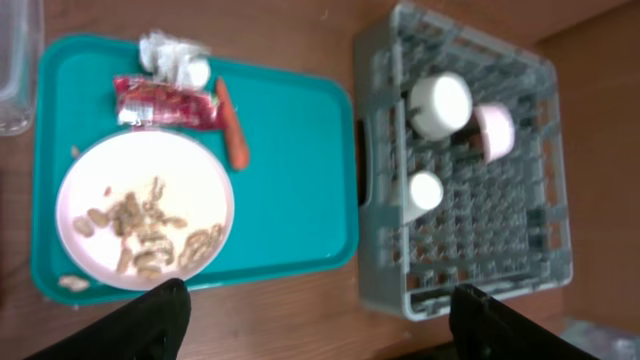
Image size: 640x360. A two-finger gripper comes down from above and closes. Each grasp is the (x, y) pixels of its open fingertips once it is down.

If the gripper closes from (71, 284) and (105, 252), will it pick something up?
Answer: Yes

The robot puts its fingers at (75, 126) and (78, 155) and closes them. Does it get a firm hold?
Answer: No

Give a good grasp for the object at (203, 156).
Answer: [[155, 125], [157, 152]]

